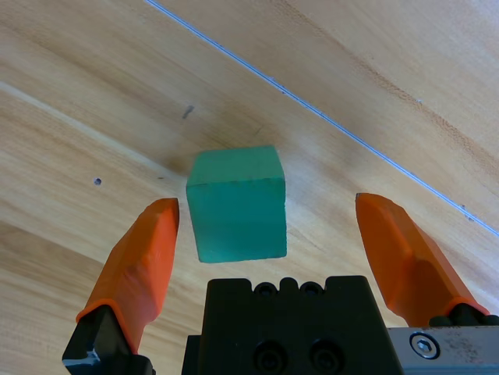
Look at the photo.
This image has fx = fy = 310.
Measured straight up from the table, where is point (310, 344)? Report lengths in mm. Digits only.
109
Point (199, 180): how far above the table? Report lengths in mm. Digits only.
36
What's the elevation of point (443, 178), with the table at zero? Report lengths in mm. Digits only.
0
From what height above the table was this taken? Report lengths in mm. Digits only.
151
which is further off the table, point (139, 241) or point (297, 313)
point (297, 313)
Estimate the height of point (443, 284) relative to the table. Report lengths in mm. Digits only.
87
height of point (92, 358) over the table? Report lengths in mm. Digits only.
105
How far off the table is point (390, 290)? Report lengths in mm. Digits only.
71
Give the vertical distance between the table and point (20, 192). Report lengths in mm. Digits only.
0
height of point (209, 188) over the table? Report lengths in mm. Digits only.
40
